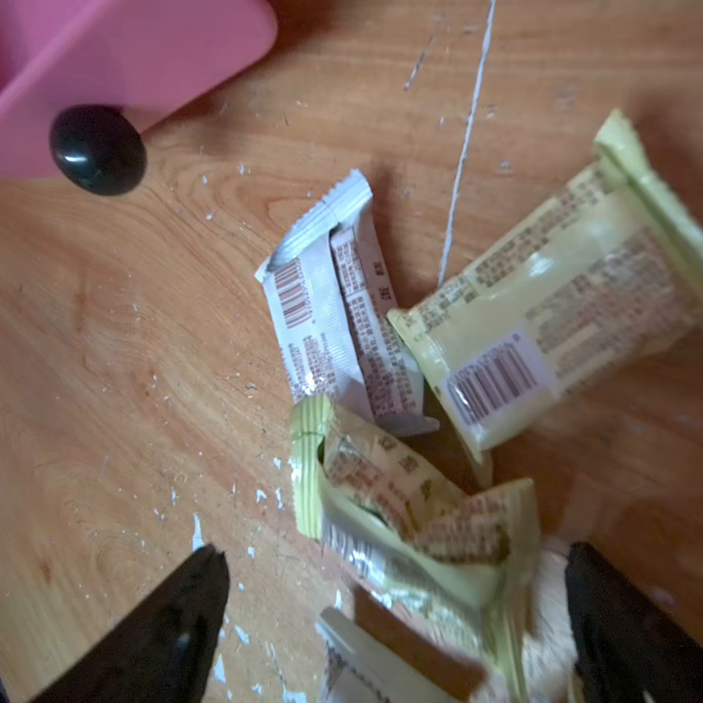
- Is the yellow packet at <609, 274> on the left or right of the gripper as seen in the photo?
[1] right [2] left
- 1
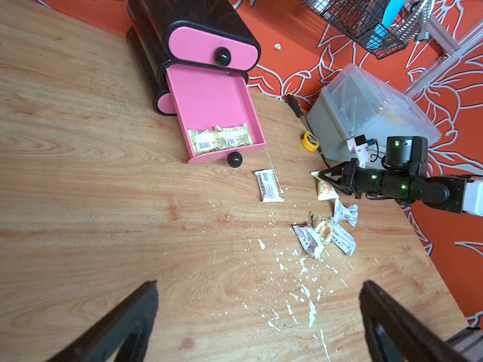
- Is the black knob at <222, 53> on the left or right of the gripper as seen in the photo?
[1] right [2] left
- 2
